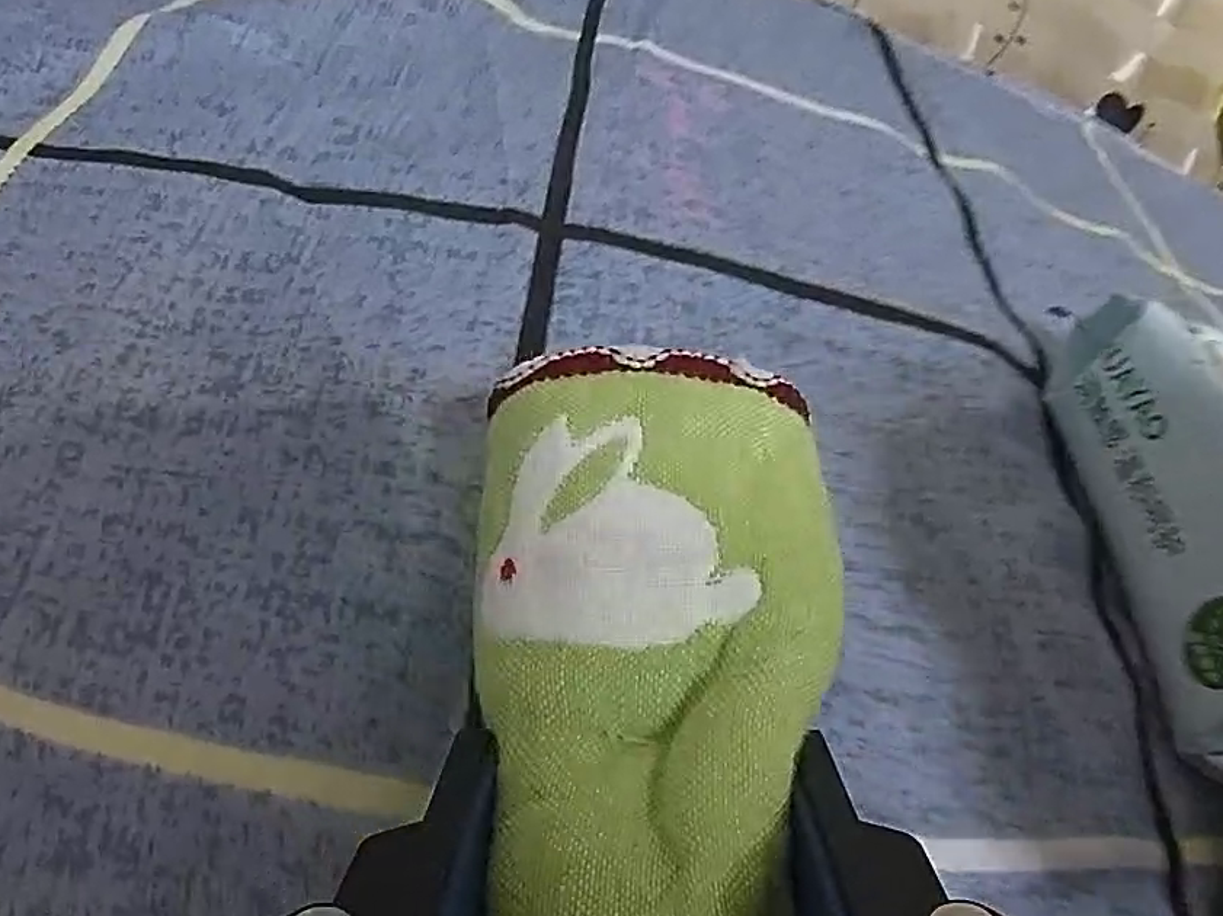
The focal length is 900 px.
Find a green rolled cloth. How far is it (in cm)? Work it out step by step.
Position in the image: (652, 675)
Endpoints: (485, 724), (808, 734)
Apparent size = √((808 − 485)² + (734 − 724)²) = 323 px
True size ≈ 4.2 cm
Distance = focal length × true size ÷ apparent size = 900 × 4.2 ÷ 323 = 11.7 cm
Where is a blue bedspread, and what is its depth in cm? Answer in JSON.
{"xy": [85, 457], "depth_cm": 15.6}
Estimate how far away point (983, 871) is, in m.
0.163
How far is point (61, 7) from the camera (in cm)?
24.8
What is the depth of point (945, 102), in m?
0.414
